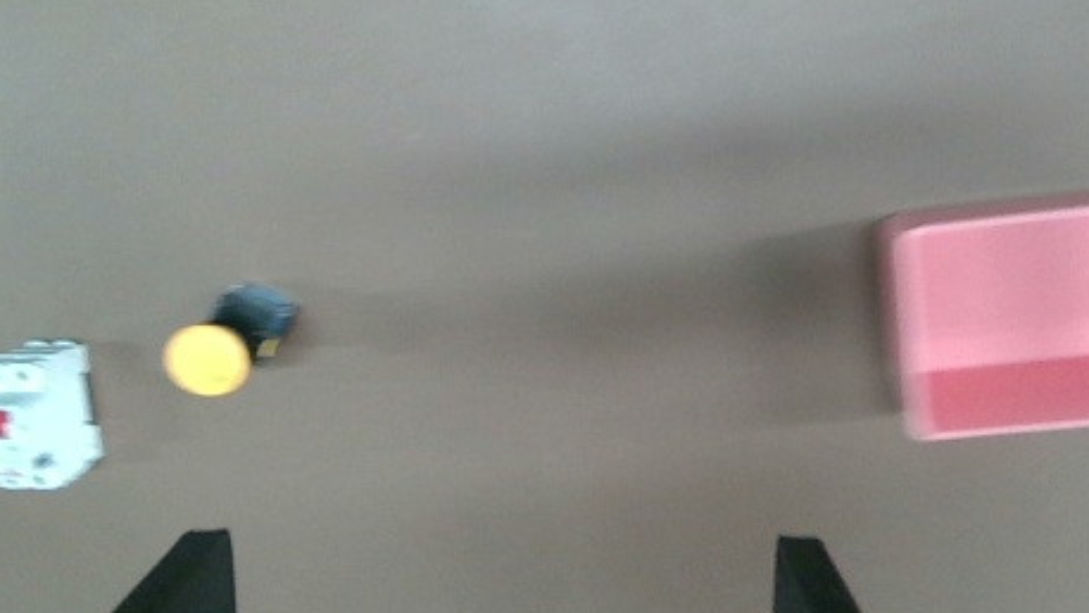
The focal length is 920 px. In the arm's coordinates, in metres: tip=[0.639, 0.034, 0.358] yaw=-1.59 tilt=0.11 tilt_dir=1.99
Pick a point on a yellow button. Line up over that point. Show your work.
Yellow button: at (205, 357)
Where the gripper would land: (611, 227)
Offset right in the image ≈ -0.204 m
Offset up in the image ≈ -0.056 m
Image right, in the arm's axes = (cos(yaw), sin(yaw)) = (cos(-1.59), sin(-1.59)) = (-0.019, -1.000)
Image up, in the arm's axes = (-sin(yaw), cos(yaw)) = (1.000, -0.019)
Move = offset right × image right + offset up × image up = -0.204 × (-0.019, -1.000) + (-0.056) × (1.000, -0.019) = (-0.052, 0.205) m
Target = tip + move = (0.639, 0.034) + (-0.052, 0.205) = (0.587, 0.239) m
Length of the move = √((-0.052)² + 0.205²) = 0.211 m
Lined up before the move (within 0.02 m)? 0.211 ≥ 0.02, so no
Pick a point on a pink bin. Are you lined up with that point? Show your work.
Pink bin: at (1073, 310)
Where the gripper would land: (611, 227)
Offset right in the image ≈ 0.255 m
Offset up in the image ≈ -0.044 m
Image right, in the arm's axes = (cos(yaw), sin(yaw)) = (cos(-1.59), sin(-1.59)) = (-0.019, -1.000)
Image up, in the arm's axes = (-sin(yaw), cos(yaw)) = (1.000, -0.019)
Move = offset right × image right + offset up × image up = 0.255 × (-0.019, -1.000) + (-0.044) × (1.000, -0.019) = (-0.049, -0.254) m
Target = tip + move = (0.639, 0.034) + (-0.049, -0.254) = (0.590, -0.220) m
Length of the move = √((-0.049)² + (-0.254)²) = 0.259 m
Lined up (within 0.02 m)? 0.259 ≥ 0.02, so no
